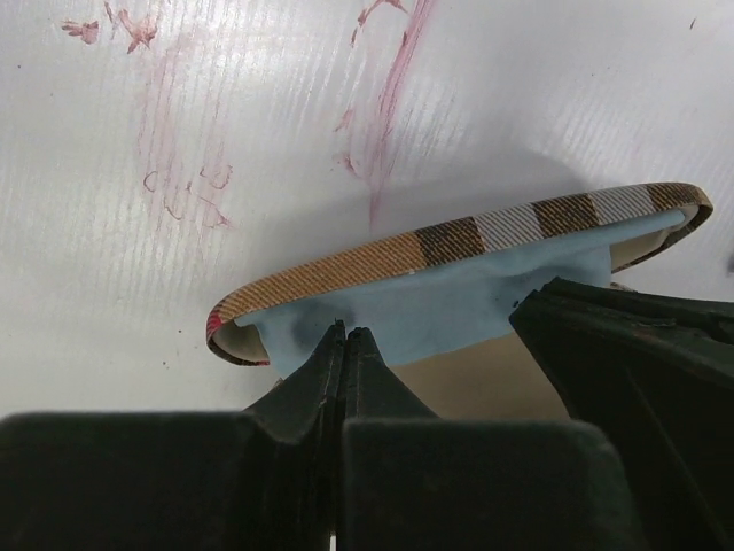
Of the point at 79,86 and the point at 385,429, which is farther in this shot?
the point at 79,86

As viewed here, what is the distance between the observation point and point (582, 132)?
0.539 ft

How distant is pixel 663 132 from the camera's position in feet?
0.55

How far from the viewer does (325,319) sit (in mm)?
150

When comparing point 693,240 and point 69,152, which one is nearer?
point 69,152

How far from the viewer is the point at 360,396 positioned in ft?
0.29

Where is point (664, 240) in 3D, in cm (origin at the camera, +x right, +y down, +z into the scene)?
(9.9, -1.4, 14.9)

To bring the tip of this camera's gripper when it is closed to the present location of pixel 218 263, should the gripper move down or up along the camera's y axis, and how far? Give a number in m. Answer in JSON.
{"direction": "up", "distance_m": 0.025}

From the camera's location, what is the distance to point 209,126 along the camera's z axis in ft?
0.47

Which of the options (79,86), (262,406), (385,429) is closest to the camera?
(385,429)

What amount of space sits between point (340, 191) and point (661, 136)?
4.89 inches

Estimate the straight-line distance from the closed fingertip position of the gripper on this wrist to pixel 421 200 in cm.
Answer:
5.6

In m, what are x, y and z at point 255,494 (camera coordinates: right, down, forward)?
(-0.010, 0.018, 0.038)

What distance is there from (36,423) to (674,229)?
16.5 cm

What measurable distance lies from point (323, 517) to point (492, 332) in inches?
4.88

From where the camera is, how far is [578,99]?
0.523 feet

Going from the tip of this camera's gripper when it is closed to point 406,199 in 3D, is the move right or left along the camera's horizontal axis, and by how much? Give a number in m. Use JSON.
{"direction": "right", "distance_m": 0.020}

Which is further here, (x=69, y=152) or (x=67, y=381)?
(x=67, y=381)

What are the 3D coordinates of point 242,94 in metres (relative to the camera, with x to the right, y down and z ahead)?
(-0.041, -0.060, 0.143)

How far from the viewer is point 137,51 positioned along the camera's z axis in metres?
0.13

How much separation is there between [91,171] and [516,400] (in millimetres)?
190

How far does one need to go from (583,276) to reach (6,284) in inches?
7.75

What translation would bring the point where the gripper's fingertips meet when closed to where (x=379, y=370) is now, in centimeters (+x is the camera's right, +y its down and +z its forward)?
(0.8, 0.2, -4.6)

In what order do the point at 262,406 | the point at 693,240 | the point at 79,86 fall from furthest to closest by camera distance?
the point at 693,240
the point at 79,86
the point at 262,406

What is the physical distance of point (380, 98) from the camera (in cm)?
14.9

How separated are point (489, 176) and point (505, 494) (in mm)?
149

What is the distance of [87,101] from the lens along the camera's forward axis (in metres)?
0.14
